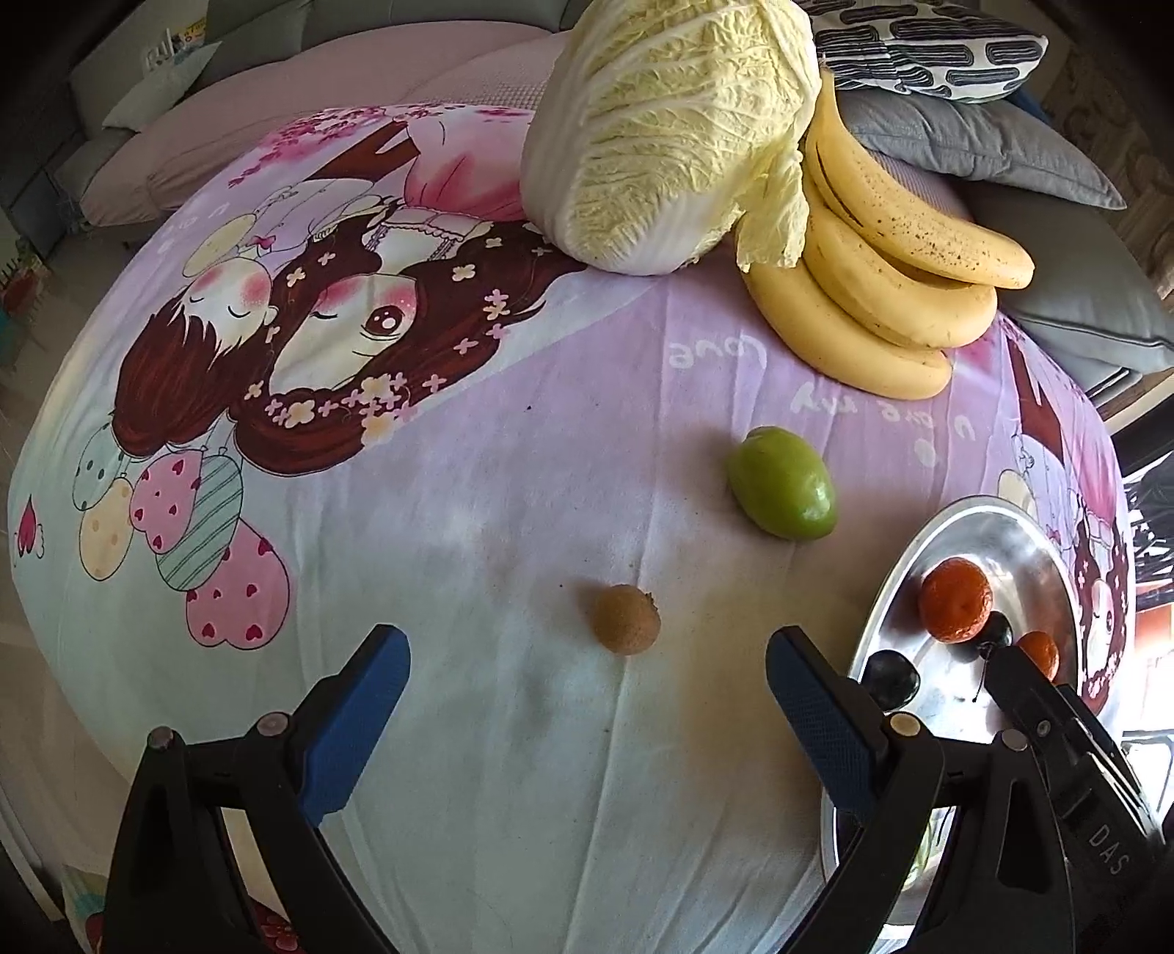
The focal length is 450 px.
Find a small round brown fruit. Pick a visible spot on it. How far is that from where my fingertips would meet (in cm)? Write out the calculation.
Where the fingertips would meet: pixel (584, 621), depth ≈ 13.1 cm
Small round brown fruit: pixel (625, 621), depth ≈ 15.1 cm
Forward = object depth - fingertip depth = 15.1 - 13.1 = 2.0 cm
Right of the fingertips ≈ 1.4 cm
Down from the fingertips ≈ 0.5 cm
Distance = sqrt(forward^2 + right^2 + down^2) = sqrt(2.0^2 + 1.4^2 + 0.5^2) = 2.5 cm
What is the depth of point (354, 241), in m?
0.213
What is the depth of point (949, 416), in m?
0.215
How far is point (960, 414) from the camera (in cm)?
21.6
